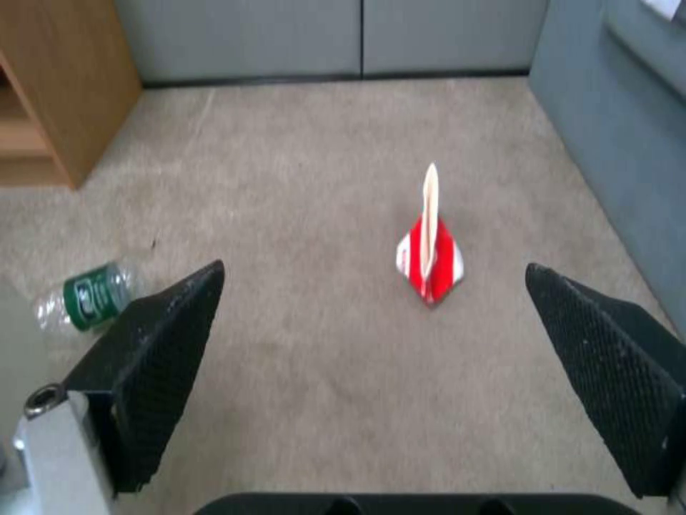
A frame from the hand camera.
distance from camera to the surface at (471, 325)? Roughly 17.3 in.
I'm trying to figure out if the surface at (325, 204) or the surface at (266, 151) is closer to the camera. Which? The surface at (325, 204).
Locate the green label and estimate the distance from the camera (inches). (86, 297), 16.8 in
